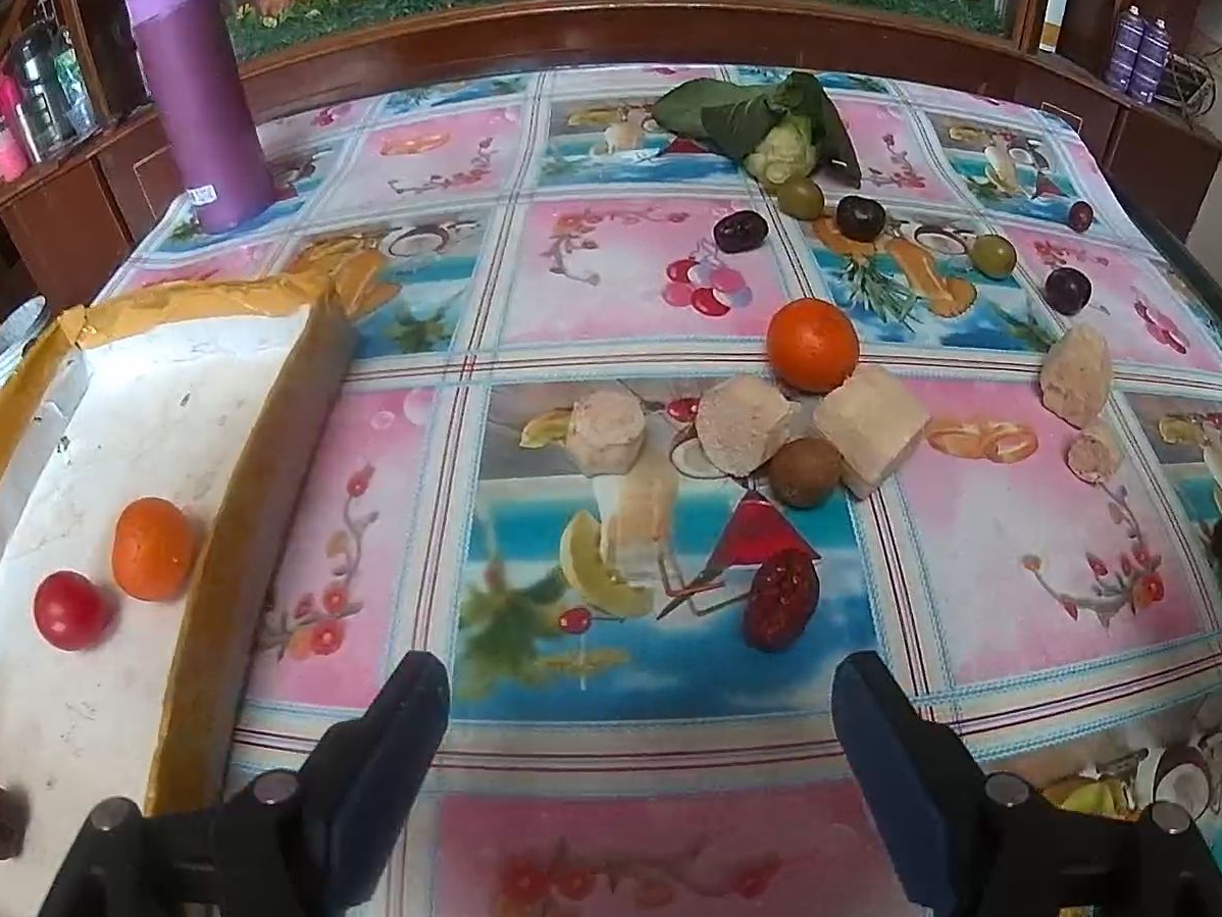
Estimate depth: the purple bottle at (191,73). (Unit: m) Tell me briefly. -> It's about 0.252 m away.
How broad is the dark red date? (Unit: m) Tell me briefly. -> Just about 0.019 m.
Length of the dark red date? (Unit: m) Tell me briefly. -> I'd say 0.030 m.
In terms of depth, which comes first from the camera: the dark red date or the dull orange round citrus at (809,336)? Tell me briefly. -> It looks like the dark red date is nearer.
